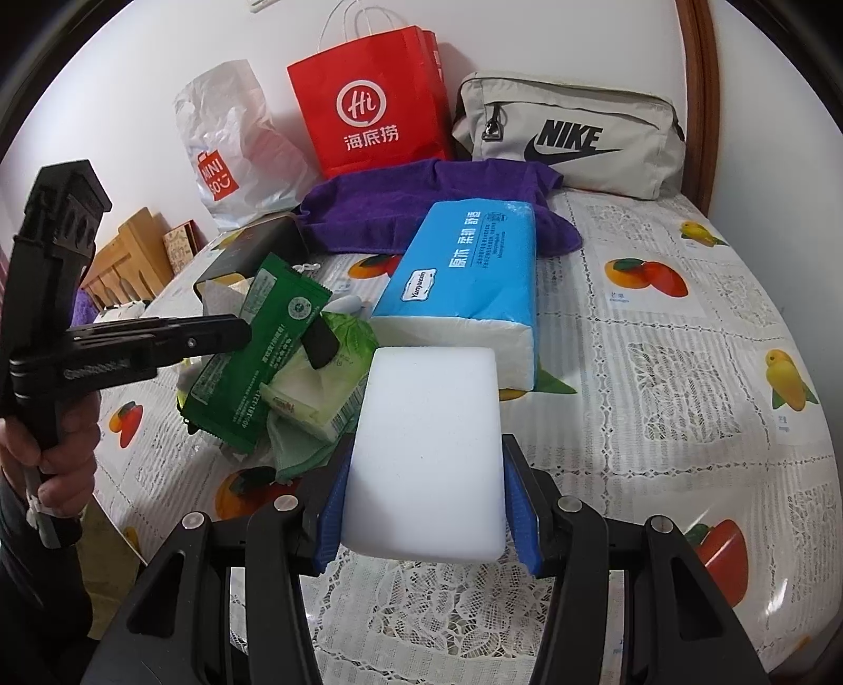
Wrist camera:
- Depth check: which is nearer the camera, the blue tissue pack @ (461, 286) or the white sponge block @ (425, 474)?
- the white sponge block
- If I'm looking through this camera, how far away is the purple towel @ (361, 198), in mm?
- 458 millimetres
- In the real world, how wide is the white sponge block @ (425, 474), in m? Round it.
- 0.05 metres
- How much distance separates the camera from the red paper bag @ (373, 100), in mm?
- 386 millimetres
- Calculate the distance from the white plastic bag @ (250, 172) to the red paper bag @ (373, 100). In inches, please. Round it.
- 9 inches
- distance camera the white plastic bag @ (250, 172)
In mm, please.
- 427 millimetres
